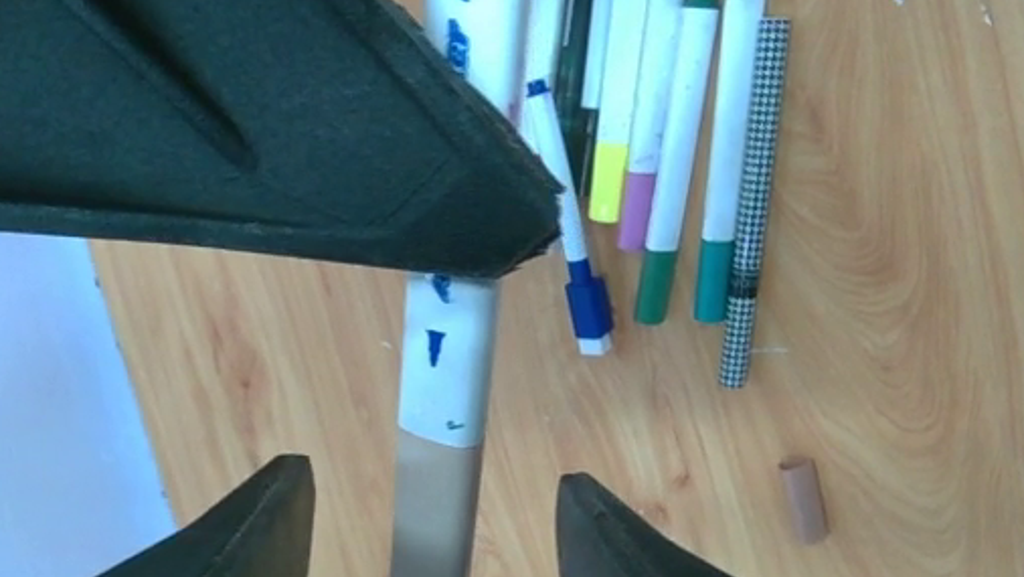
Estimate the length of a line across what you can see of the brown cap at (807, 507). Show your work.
True size ≈ 3.3 cm
Opposite edges: (795, 456), (815, 541)
Size in the image = √((815 − 795)² + (541 − 456)²) = 87 px
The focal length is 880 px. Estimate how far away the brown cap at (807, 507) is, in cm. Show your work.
Distance from the camera = focal length × true size ÷ size in the image = 880 × 3.3 ÷ 87 = 33.4 cm
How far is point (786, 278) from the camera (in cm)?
31.1
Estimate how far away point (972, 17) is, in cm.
25.4
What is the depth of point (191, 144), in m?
0.102
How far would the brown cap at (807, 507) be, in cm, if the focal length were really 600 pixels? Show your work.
Distance from the camera = focal length × true size ÷ size in the image = 600 × 3.3 ÷ 87 = 22.8 cm
